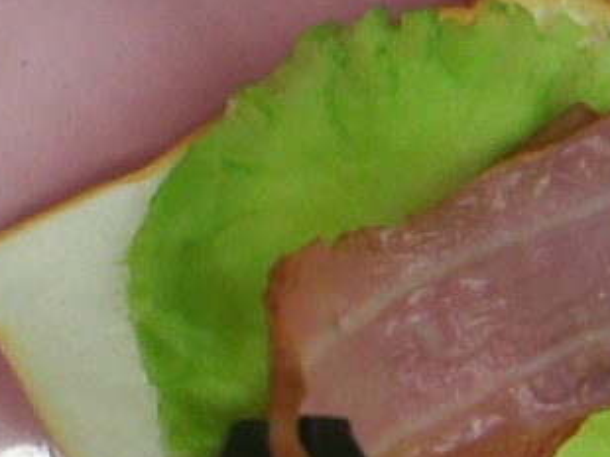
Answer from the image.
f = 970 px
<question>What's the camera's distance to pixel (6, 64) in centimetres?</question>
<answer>17.9 centimetres</answer>
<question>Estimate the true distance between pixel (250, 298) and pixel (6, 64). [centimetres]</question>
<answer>6.4 centimetres</answer>
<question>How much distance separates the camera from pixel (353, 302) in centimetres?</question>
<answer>15.3 centimetres</answer>
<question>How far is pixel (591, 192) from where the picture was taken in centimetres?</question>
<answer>16.6 centimetres</answer>
